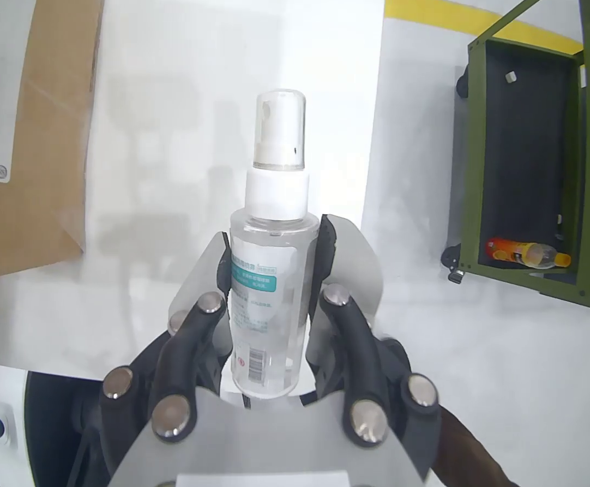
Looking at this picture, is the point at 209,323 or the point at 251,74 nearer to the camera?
the point at 209,323

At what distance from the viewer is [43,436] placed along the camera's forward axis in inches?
19.23

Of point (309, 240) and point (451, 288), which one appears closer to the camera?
point (309, 240)

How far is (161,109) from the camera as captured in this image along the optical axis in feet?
0.650

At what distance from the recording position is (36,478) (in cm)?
45.5

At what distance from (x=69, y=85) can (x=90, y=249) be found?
125 mm

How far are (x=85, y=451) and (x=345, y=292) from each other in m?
0.792

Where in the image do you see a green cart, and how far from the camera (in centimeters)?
[531,178], 77.1 centimeters

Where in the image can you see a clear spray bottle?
[272,288]

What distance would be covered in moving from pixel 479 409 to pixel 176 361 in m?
1.283

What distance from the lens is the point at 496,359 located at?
95.5 cm

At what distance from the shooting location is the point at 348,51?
0.208 m

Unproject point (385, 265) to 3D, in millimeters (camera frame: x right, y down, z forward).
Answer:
(289, 72, 875)

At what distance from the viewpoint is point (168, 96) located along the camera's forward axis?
19.8cm

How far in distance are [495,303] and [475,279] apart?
0.409 feet

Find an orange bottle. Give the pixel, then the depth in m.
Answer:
[525,253], 0.682 m

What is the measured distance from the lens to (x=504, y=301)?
0.942m

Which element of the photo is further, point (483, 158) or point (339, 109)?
point (483, 158)

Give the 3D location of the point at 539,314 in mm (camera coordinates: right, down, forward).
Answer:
(900, 262, 966)

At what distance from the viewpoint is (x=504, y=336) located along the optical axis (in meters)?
0.953
